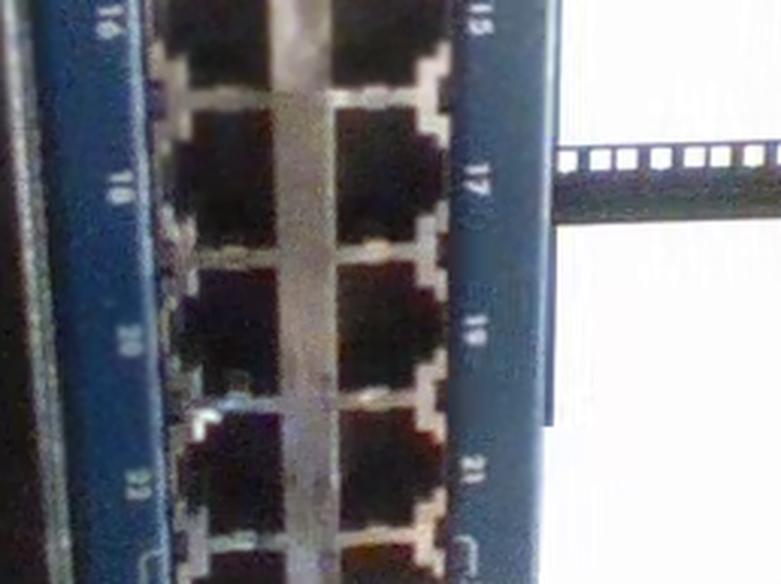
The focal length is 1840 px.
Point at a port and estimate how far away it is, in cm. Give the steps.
Pixel: (392, 170)
Edge pixels: (390, 110), (390, 240)
Size in the image = 240 - 110 = 130 px
Actual size ≈ 1.2 cm
Distance = focal length · actual size / size in the image = 1840 · 1.2 / 130 = 17.0 cm
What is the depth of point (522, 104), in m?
0.162
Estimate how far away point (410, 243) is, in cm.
16.6
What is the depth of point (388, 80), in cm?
16.0
